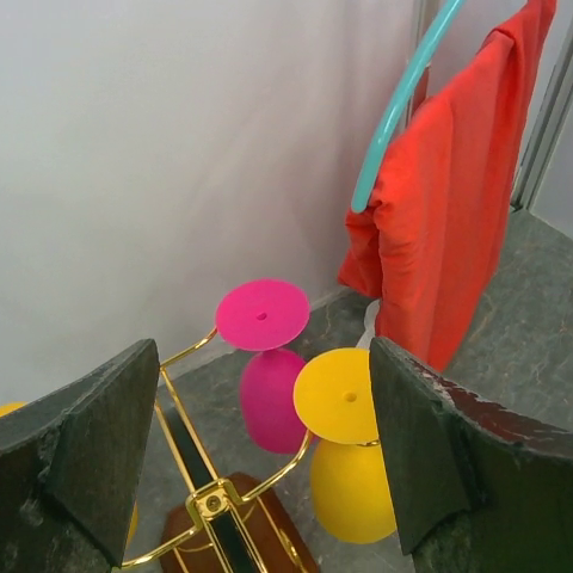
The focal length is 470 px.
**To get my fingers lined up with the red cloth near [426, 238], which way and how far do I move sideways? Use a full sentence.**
The side offset from the fingertips to the red cloth near [426, 238] works out to 12.9 cm right.

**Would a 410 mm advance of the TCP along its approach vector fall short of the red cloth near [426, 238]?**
no

